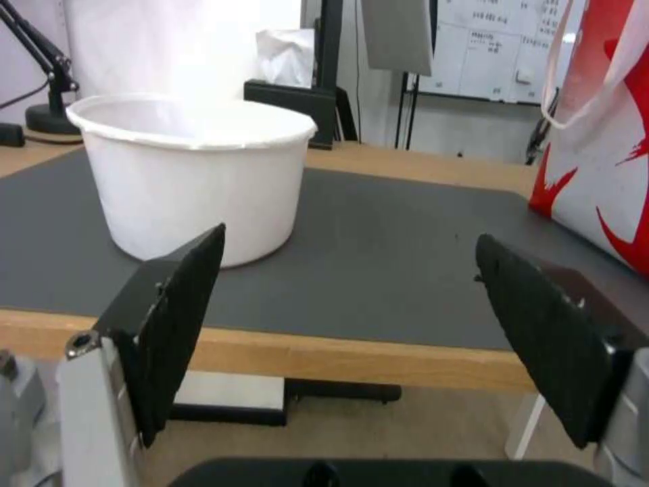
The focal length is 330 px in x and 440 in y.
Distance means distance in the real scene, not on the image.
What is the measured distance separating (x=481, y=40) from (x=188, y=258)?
316.8 cm

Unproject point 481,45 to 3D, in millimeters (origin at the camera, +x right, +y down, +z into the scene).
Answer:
(1302, -1230, 2693)

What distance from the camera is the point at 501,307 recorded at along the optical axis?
4.53 inches

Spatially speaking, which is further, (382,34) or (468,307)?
(382,34)

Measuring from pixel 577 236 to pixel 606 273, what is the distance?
10.1cm

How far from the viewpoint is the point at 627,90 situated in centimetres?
35.4

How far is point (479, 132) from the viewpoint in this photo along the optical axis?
306.8 cm

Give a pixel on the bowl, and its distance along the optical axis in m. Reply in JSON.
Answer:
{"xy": [192, 176], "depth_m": 0.266}

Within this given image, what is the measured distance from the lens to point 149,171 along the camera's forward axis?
26.4 cm

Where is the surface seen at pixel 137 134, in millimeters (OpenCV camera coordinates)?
(-142, -62, 248)

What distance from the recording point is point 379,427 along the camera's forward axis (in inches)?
46.20

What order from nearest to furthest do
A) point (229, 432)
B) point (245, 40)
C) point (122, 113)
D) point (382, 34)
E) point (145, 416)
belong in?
point (145, 416), point (122, 113), point (245, 40), point (229, 432), point (382, 34)

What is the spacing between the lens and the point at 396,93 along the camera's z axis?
2.916 m

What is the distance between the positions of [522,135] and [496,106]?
354mm

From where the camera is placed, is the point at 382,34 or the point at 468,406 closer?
the point at 468,406

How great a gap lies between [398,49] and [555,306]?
1.978 meters

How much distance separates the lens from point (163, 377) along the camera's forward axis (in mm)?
89

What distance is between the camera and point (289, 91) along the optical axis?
72.0 centimetres
